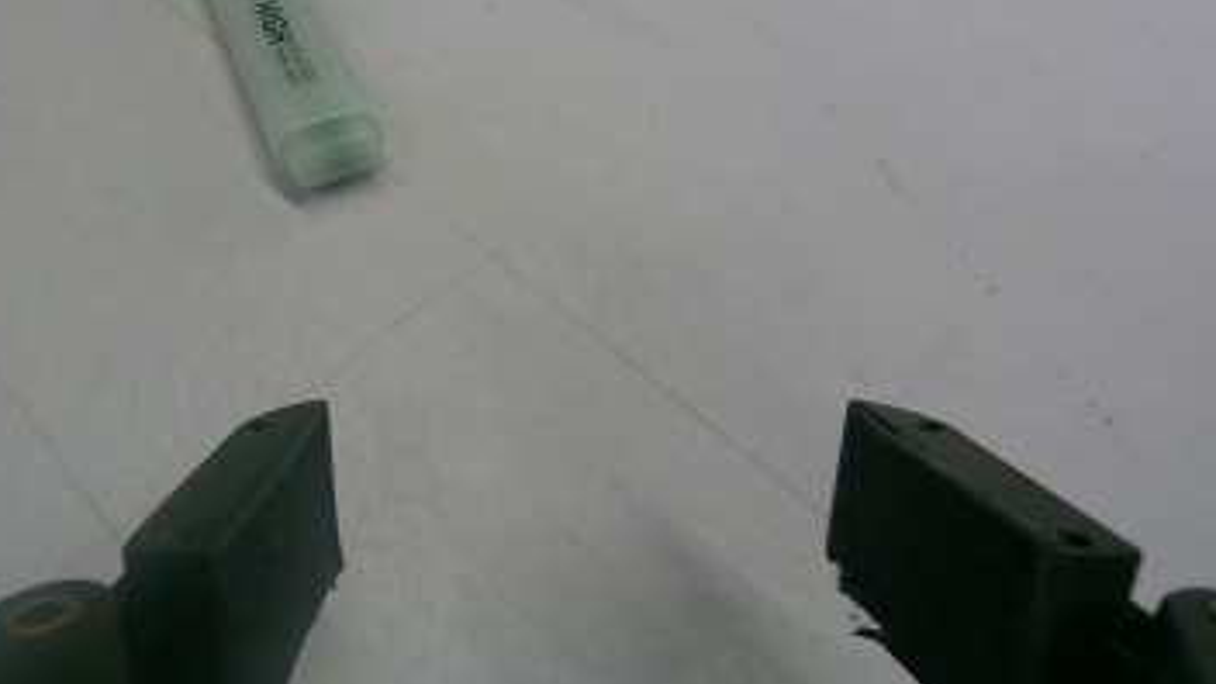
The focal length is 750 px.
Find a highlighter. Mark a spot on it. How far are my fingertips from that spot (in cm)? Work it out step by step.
Where the fingertips would meet: at (576, 450), depth ~ 11.2 cm
Highlighter: at (305, 88), depth ~ 17.2 cm
Ahead = object depth - fingertip depth = 17.2 - 11.2 = 6.0 cm
Right of the fingertips ~ -5.7 cm
Down from the fingertips ~ -8.0 cm
Total distance = sqrt(ahead**2 + right**2 + down**2) = sqrt(6.0**2 + (-5.7)**2 + (-8.0)**2) = 11.5 cm
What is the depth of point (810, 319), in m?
0.161
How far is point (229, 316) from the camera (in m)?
0.158
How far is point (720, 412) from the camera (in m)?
0.149
